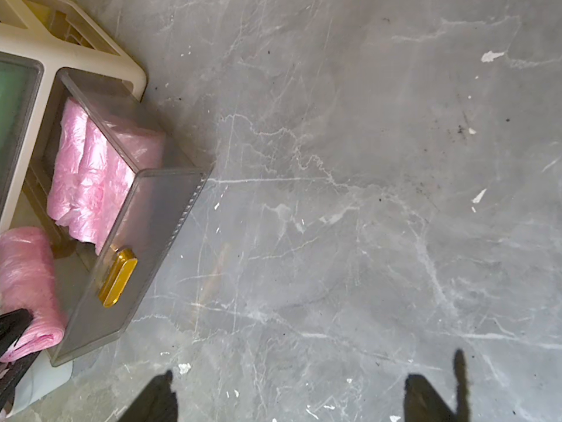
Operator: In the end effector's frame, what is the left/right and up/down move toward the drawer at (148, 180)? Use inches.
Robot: 3.5 left, then 1.3 down
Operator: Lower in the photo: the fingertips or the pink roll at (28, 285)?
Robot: the fingertips
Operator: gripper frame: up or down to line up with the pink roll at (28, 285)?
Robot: down
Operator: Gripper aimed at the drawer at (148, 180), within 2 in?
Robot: no
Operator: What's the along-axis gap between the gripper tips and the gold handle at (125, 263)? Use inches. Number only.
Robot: 6.7
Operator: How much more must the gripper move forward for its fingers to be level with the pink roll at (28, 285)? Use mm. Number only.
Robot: 159
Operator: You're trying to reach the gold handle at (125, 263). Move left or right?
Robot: left
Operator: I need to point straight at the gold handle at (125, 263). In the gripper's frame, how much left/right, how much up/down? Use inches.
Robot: 4.6 left, then 3.9 down
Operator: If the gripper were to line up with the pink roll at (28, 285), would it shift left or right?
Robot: left
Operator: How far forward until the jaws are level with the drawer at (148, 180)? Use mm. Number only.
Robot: 169
